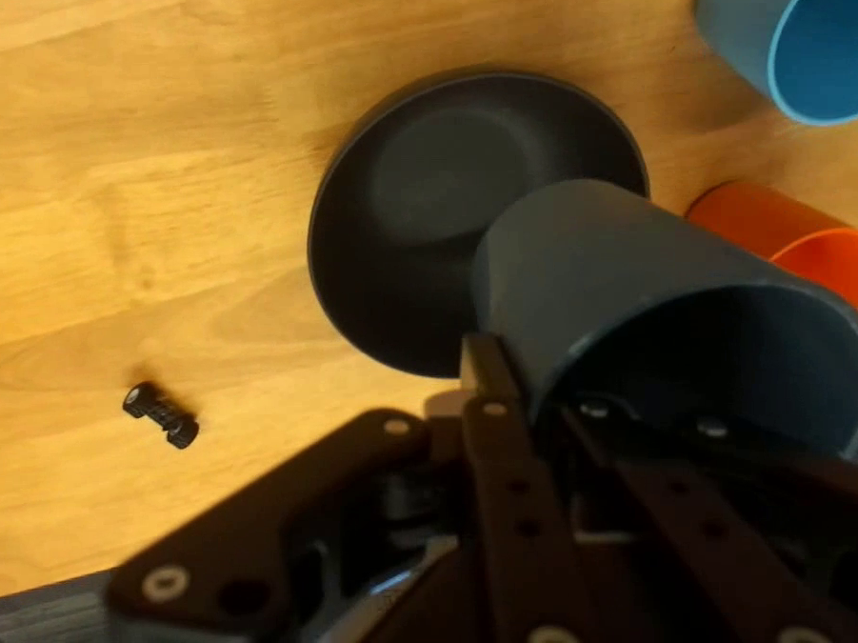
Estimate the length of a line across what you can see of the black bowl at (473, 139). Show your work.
Physical size: about 16.0 cm
Opposite edges: (331, 320), (577, 89)
Size in pixels = sqrt((577 - 331)^2 + (320 - 89)^2) = 337 px
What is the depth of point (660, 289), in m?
0.128
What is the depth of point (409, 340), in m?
0.388
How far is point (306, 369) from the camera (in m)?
0.457
